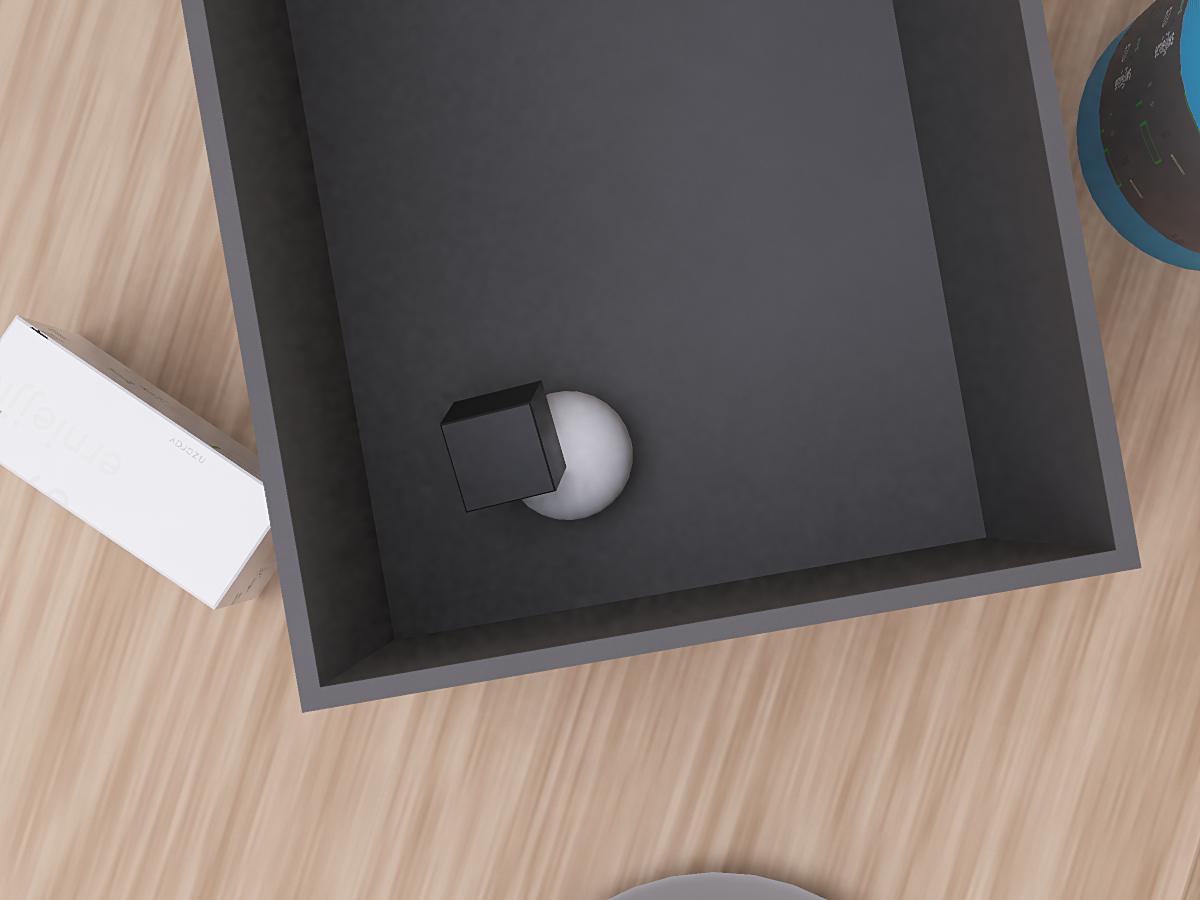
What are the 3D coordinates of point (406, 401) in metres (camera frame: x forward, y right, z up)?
(0.847, -0.061, 0.015)

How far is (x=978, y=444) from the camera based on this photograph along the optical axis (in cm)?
82.7

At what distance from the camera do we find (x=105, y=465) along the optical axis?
75.8cm

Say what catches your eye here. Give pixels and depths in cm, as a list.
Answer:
- box (134,463): 75.8 cm

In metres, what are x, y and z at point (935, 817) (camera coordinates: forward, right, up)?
(0.847, 0.106, -0.116)

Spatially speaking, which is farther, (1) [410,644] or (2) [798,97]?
(2) [798,97]

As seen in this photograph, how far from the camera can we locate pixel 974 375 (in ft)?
2.658

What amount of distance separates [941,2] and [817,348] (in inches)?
5.41

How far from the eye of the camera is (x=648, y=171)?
84.8 cm

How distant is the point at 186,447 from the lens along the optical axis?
758 mm

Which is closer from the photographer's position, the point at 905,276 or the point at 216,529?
the point at 216,529

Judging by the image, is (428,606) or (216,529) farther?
(428,606)

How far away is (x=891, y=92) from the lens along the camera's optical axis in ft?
2.783

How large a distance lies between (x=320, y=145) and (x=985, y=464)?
23.2cm

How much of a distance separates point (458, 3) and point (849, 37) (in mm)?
124

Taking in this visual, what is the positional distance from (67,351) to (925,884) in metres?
0.315

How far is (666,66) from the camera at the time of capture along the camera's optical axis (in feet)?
2.784

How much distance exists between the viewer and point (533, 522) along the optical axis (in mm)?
846
